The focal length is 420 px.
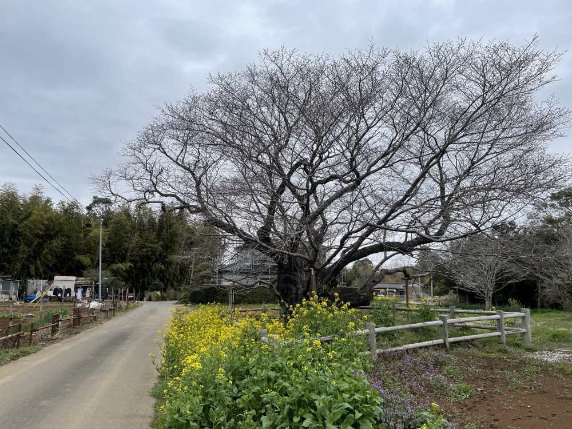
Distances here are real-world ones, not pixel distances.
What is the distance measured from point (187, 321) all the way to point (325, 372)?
568 cm

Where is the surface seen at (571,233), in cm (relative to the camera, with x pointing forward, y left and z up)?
(1912, -1300, -87)

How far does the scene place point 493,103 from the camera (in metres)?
7.99

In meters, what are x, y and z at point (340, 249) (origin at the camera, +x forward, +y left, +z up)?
(9.05, -1.18, -0.76)

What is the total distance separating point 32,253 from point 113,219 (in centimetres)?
715

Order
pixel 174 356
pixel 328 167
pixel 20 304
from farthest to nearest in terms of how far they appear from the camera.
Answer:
pixel 20 304, pixel 328 167, pixel 174 356

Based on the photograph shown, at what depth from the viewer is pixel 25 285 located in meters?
34.7

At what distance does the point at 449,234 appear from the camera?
8.52m

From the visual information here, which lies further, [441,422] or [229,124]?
[229,124]

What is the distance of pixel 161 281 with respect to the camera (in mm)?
46562

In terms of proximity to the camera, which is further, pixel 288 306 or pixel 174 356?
pixel 288 306

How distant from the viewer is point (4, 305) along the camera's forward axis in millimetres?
27109

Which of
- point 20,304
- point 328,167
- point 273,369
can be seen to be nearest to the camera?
point 273,369

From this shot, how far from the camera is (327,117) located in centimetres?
841

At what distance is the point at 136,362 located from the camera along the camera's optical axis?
8.97 metres

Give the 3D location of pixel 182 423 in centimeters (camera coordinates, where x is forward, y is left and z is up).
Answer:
(409, 101, -204)

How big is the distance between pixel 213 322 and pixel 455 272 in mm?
5596

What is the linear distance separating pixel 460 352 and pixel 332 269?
3.49 m

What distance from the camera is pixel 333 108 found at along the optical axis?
8375mm

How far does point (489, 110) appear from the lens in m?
8.10

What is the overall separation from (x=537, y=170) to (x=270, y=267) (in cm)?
647

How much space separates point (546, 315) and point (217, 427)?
82.5ft

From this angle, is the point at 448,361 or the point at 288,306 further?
the point at 288,306
